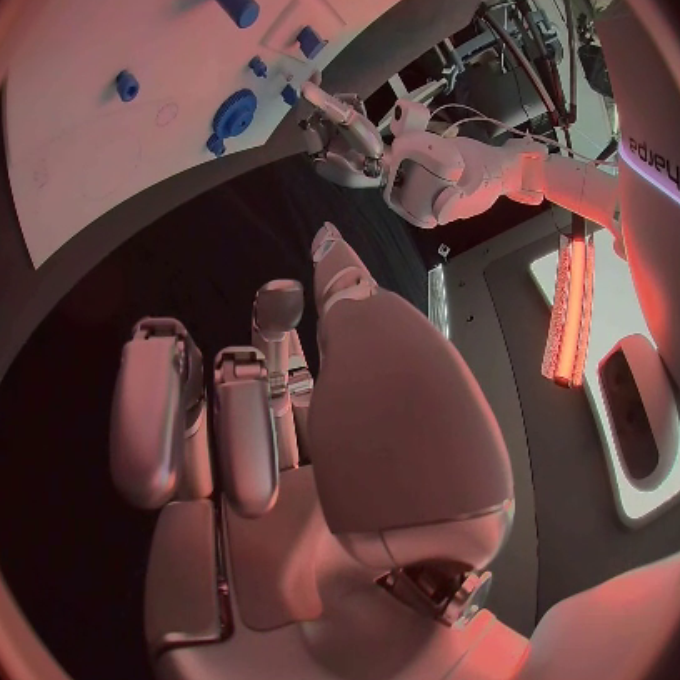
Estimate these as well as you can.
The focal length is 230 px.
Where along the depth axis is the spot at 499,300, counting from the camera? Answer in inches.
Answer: 70.0 inches.
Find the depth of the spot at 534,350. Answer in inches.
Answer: Its depth is about 51.8 inches.
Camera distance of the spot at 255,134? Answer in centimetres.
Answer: 30.0 centimetres.
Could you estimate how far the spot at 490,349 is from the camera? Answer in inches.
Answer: I'd estimate 62.5 inches.
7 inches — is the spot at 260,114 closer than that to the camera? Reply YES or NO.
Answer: NO
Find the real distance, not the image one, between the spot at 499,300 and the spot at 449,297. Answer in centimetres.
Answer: ~57.5 centimetres
